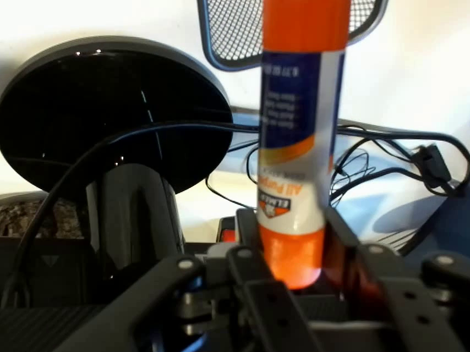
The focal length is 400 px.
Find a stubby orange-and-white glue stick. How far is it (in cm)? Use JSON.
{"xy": [305, 15], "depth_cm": 11.2}
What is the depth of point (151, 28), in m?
0.305
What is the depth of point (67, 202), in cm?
42.3
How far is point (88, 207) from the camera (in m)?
0.346
